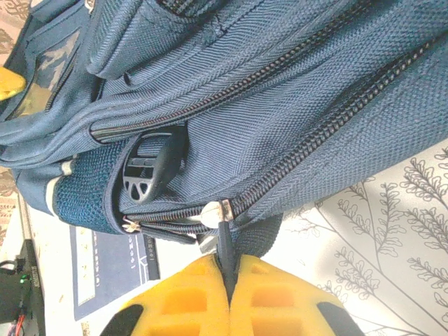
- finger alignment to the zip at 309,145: 2.5 cm right, then 4.2 cm up.
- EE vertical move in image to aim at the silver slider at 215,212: Up.
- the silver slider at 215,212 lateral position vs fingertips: 0.5 cm left.
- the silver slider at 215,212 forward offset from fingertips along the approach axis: 1.3 cm.
